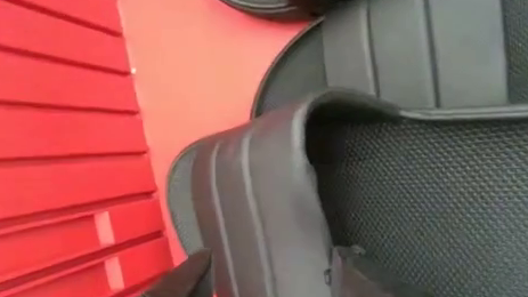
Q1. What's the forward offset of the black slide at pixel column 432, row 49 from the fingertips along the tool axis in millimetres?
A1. 72

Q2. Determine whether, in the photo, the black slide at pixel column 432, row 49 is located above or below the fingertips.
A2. above

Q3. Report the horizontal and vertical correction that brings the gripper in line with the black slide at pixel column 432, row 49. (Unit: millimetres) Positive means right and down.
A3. 74, -61

